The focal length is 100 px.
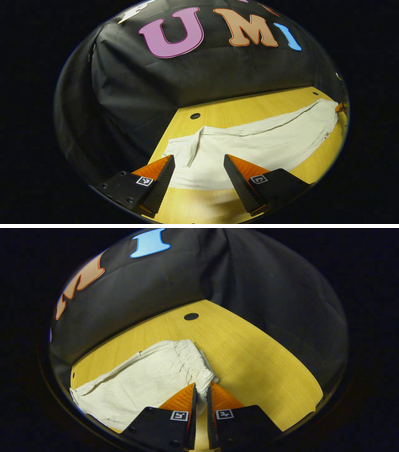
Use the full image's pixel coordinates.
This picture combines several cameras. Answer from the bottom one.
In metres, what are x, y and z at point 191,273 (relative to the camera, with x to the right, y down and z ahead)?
(-0.033, -0.326, 0.319)

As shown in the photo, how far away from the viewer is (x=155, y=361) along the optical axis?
175 mm

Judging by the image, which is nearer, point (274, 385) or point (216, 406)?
point (216, 406)

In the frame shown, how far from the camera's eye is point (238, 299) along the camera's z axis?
1.782ft

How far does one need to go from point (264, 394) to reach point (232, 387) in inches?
2.40

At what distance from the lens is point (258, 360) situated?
170 mm

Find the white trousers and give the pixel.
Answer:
(140,383)

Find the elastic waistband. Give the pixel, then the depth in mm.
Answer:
(192,364), 152 mm

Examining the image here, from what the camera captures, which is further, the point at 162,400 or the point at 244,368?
the point at 244,368

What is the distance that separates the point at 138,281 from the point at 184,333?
271 mm

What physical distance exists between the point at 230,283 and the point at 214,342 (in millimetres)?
512

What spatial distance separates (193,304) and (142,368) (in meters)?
0.36

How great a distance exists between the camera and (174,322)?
0.31 m

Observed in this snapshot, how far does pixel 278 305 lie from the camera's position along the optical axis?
357 mm

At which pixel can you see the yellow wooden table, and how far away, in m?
(249,353), 0.188 m

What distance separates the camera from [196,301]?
44.4 centimetres

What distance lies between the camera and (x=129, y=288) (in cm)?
22.4

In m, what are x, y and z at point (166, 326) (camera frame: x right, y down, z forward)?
(-0.102, -0.056, 0.296)

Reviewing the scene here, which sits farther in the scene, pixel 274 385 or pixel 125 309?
pixel 125 309

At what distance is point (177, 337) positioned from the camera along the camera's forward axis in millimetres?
249
